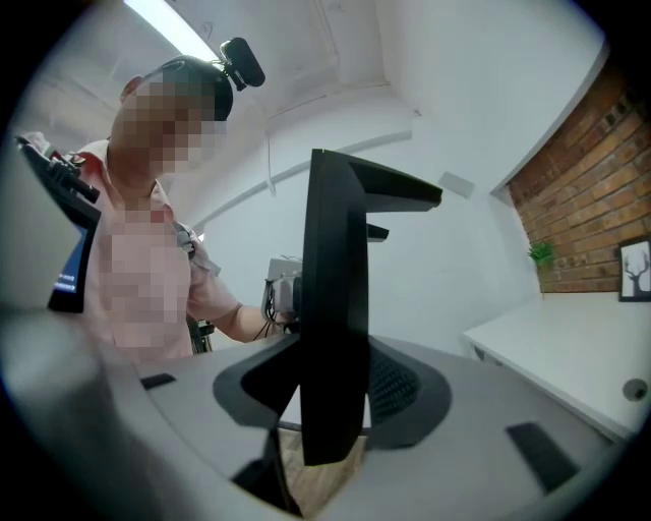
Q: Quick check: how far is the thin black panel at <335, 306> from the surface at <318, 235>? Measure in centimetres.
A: roughly 5cm
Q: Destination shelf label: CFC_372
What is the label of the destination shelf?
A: CFC_372
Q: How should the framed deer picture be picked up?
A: Grip it gently by the edges of its frame and keep it upright.
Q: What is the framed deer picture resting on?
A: The white surface
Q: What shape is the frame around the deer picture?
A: The frame is rectangular.
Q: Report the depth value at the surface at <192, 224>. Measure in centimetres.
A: Approximately 157cm.
